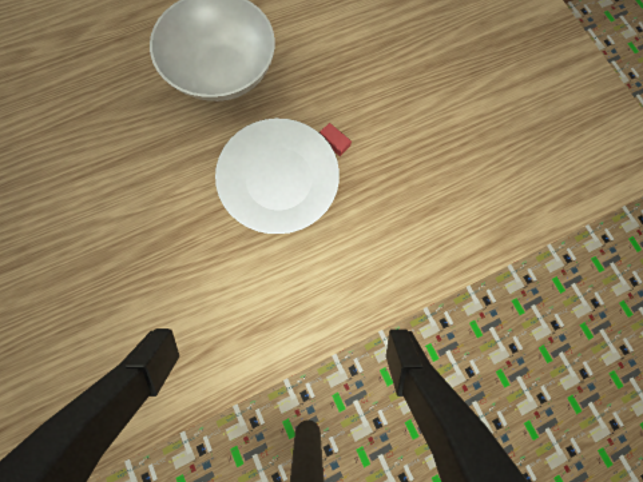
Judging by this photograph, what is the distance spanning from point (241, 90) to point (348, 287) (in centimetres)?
25.9

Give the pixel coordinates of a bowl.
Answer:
(213, 46)

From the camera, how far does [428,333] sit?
3.316 ft

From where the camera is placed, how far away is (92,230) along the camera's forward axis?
1.022ft

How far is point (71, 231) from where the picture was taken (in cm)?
31.0

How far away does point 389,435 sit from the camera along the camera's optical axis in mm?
939

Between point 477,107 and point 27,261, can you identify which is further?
point 477,107

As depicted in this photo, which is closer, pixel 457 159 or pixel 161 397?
pixel 161 397

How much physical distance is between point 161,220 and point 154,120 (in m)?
0.13

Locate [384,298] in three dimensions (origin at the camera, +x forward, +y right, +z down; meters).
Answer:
(0.311, 0.073, 0.067)

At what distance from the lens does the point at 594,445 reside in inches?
37.89

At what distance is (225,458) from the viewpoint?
2.962 feet

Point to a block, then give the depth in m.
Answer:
[336,139], 0.330 m

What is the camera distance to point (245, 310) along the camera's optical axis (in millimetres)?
302

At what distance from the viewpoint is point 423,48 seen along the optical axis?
378 mm

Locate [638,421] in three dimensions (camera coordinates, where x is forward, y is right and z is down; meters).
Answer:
(0.984, 1.159, 0.661)

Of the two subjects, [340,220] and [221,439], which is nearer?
[340,220]

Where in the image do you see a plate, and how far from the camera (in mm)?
[277,175], 330 mm

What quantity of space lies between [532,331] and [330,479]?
914mm

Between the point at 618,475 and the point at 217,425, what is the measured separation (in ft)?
4.67
